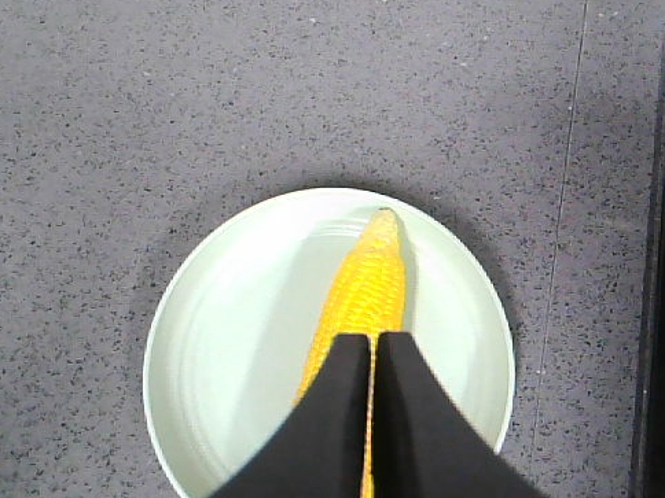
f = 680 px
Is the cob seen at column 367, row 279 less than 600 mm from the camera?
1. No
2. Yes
2. Yes
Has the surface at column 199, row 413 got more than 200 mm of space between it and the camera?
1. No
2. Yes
2. Yes
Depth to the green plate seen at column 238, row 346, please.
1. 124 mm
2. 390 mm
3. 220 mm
2. 390 mm
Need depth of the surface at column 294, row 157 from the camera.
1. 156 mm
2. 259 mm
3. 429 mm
3. 429 mm
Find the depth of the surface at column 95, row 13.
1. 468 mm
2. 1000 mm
1. 468 mm
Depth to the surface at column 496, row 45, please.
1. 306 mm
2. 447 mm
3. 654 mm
2. 447 mm
